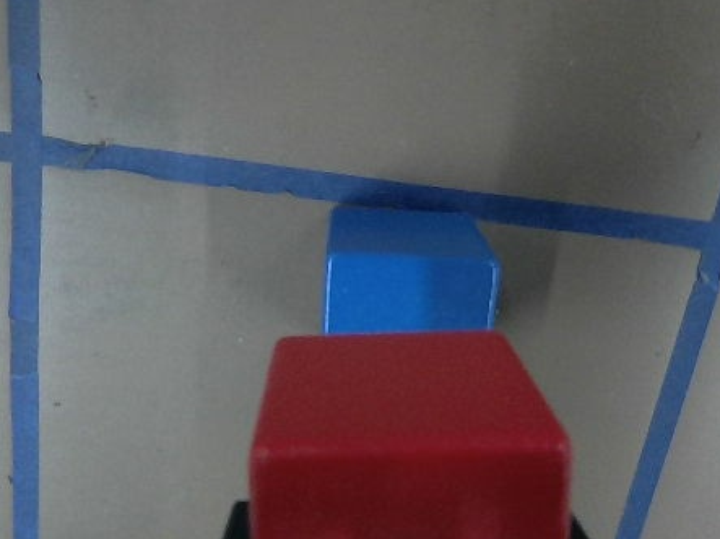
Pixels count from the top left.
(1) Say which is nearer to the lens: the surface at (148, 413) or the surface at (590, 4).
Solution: surface at (590, 4)
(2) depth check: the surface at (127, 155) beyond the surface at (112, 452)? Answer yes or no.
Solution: no
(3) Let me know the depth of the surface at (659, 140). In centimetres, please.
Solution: 25.1
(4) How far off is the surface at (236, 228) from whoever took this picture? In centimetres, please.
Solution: 25.7
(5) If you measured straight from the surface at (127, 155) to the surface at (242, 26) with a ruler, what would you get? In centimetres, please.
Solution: 5.7
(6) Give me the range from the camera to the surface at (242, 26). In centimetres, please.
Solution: 23.5
